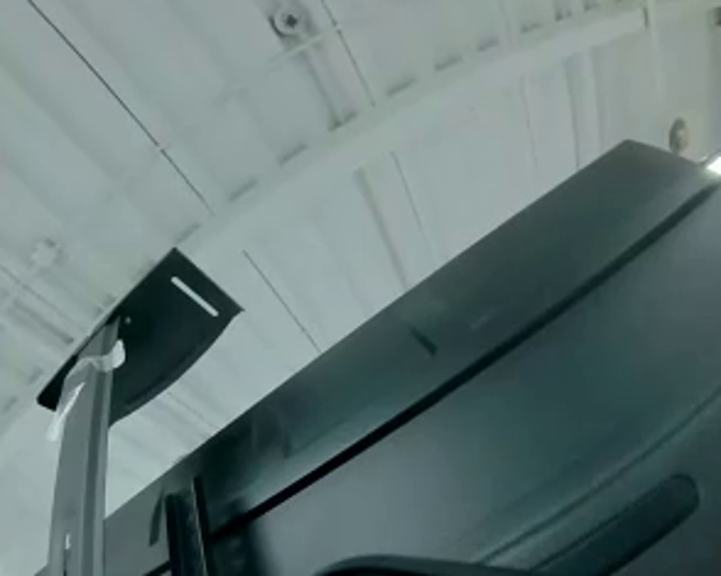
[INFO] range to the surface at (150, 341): 36.6 centimeters
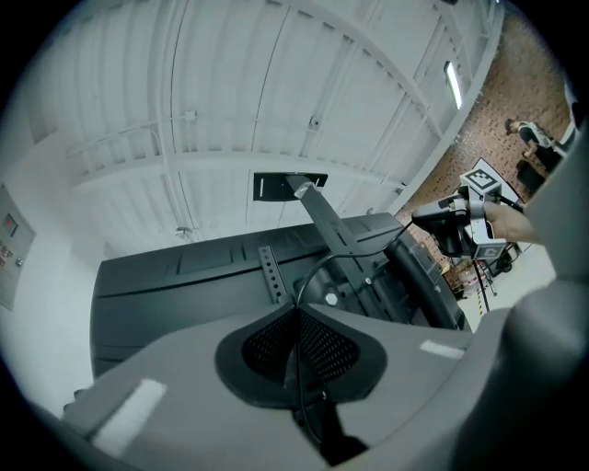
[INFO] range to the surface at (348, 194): 243.7 centimeters
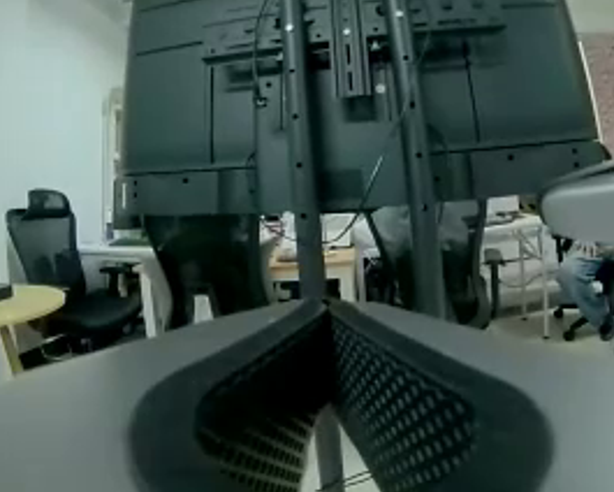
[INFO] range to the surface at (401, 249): 153.2 centimeters
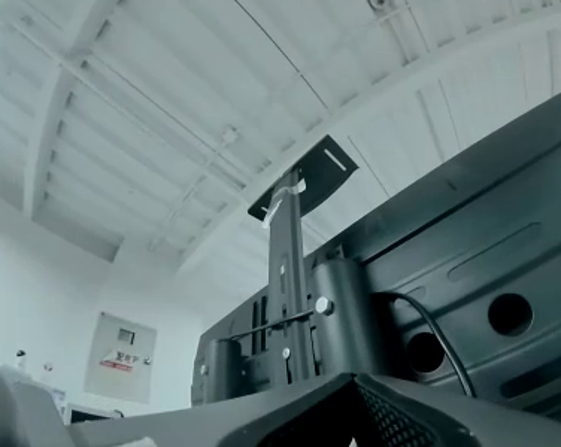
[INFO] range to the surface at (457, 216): 22.5 centimeters
